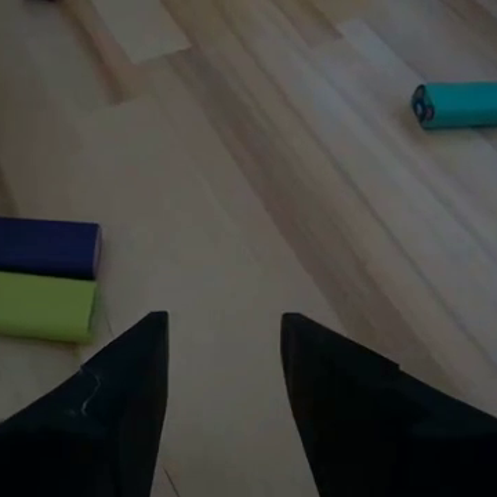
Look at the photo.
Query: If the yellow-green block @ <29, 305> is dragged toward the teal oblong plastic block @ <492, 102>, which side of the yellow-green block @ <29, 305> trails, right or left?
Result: left
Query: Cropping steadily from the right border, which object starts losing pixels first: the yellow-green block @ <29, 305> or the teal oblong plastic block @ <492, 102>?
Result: the teal oblong plastic block
